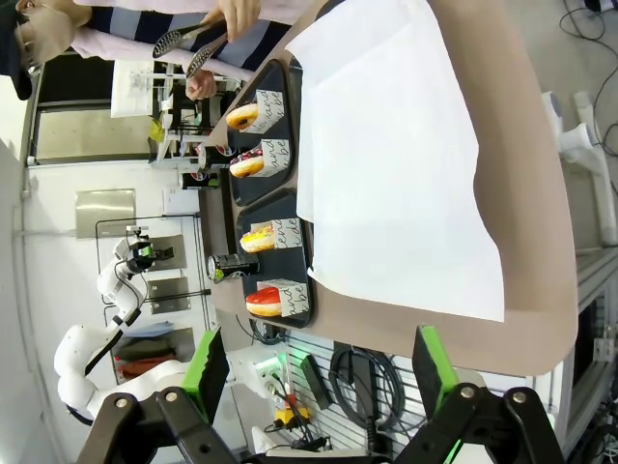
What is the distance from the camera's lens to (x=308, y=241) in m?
0.607

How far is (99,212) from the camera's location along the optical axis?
11.338 ft

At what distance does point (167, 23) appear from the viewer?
665mm

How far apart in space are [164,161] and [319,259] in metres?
3.929

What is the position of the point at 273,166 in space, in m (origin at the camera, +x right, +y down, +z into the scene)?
(-0.066, -0.132, 0.629)

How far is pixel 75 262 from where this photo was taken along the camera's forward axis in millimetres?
3260

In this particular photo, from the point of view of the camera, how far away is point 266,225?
0.639 m

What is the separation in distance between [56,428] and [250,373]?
367.8 cm

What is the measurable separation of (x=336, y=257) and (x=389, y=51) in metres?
0.286

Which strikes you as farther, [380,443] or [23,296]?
[23,296]

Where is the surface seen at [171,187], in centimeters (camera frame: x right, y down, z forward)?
(-166.2, -62.2, 395.4)

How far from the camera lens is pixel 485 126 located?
0.983 ft

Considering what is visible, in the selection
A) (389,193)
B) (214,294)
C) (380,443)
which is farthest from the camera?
(214,294)

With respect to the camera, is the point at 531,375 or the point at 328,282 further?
the point at 328,282

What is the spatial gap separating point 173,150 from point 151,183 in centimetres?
55.5

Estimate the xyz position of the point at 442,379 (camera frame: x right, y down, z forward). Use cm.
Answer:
(4.5, 4.7, 10.6)

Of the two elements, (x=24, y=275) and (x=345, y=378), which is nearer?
(x=345, y=378)

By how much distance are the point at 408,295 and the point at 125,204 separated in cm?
396.6

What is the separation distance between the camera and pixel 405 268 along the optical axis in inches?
15.41

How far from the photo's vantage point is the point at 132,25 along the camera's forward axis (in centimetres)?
64.4

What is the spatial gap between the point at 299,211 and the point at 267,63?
36.4 centimetres

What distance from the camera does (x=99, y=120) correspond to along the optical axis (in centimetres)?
350.8

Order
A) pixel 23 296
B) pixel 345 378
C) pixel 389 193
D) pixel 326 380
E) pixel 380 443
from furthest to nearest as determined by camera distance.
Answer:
pixel 23 296
pixel 326 380
pixel 345 378
pixel 380 443
pixel 389 193
